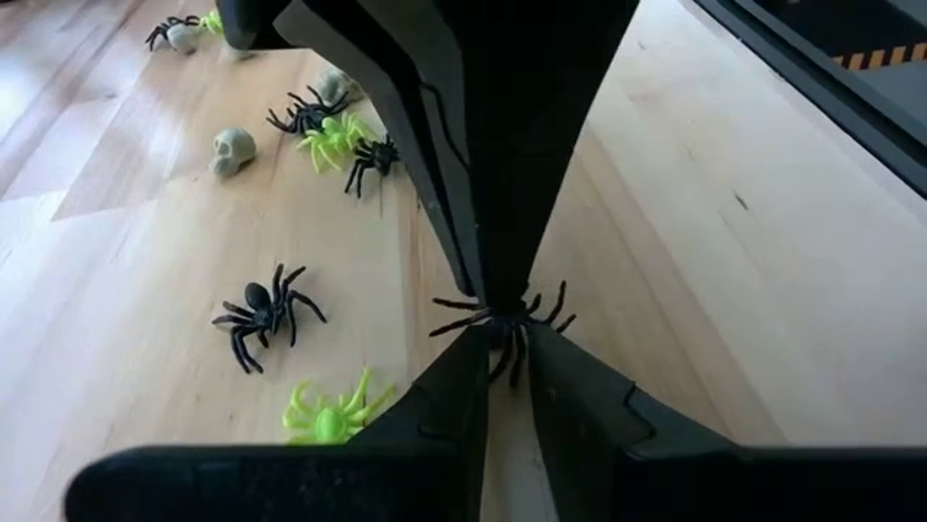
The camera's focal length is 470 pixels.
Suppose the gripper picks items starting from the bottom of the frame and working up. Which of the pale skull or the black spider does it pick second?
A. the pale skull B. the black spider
A
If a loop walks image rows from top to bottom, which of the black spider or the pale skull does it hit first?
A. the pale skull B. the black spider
A
